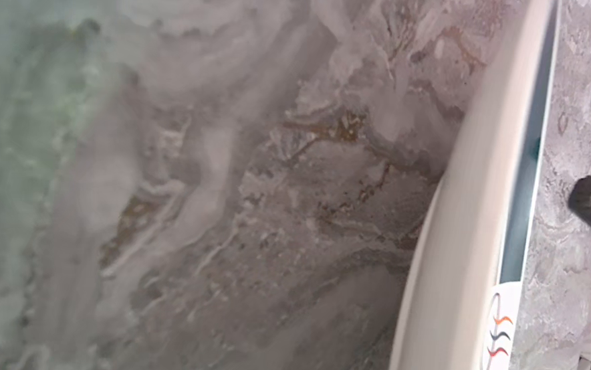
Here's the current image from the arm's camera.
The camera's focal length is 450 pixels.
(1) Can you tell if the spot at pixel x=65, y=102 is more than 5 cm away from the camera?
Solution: yes
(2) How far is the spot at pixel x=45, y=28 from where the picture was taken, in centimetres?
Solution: 7.5 cm
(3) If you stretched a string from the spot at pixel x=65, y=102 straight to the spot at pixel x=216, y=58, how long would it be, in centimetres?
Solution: 2.6 cm
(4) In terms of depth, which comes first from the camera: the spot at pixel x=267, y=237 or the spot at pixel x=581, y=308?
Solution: the spot at pixel x=267, y=237
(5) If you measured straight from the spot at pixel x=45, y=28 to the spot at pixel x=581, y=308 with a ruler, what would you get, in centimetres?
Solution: 37.3 cm
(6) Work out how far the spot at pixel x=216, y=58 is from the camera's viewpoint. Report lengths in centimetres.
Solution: 9.2 cm
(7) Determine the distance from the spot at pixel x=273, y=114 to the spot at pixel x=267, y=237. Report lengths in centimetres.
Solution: 2.6 cm
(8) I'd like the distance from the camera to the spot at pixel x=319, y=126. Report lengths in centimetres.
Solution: 11.1 cm
